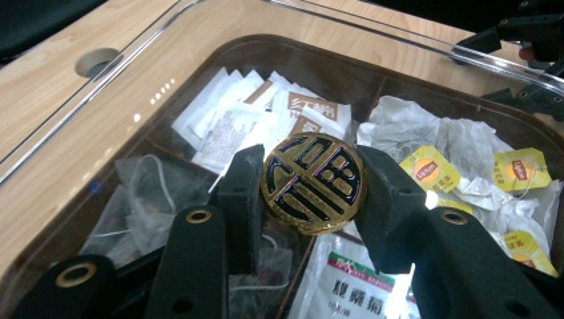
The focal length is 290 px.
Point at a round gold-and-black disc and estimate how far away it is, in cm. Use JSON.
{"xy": [313, 182], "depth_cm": 9.0}
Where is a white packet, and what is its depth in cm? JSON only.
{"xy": [357, 285], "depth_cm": 14.7}
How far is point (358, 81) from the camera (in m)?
0.231
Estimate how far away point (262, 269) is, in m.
0.144
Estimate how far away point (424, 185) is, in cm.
18.4
